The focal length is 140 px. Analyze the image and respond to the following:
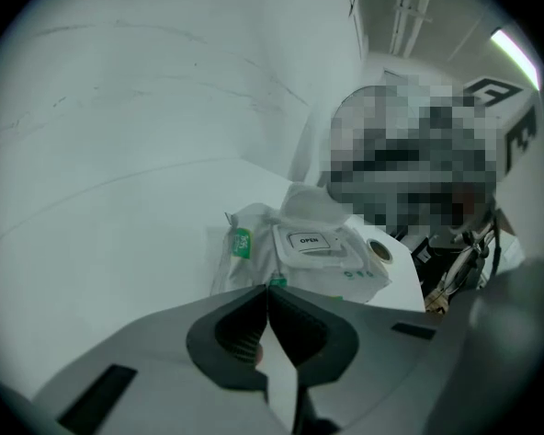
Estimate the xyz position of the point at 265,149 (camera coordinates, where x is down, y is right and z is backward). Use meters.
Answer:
(-0.316, -0.031, -0.602)

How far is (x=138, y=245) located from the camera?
0.129m

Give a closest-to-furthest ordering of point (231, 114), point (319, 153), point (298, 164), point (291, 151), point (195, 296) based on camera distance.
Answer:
point (195, 296) → point (231, 114) → point (291, 151) → point (298, 164) → point (319, 153)

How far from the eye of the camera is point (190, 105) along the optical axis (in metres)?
0.249

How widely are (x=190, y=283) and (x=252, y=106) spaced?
1.755ft

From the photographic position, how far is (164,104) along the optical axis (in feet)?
0.658

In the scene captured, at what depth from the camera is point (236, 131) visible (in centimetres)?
41.4

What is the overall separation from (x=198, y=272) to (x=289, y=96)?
2.438 ft

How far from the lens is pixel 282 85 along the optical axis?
445 mm

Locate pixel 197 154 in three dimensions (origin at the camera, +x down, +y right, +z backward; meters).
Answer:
(-0.180, -0.214, -0.346)

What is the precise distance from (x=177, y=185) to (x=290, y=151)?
29.52 inches

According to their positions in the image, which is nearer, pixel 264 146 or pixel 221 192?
pixel 221 192

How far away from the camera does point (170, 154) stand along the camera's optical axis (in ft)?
0.921

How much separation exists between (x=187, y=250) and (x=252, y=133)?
1.608 feet

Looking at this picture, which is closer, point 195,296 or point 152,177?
point 195,296

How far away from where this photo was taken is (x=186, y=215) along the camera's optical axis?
193 millimetres

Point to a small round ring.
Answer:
(377, 250)

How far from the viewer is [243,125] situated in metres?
0.425
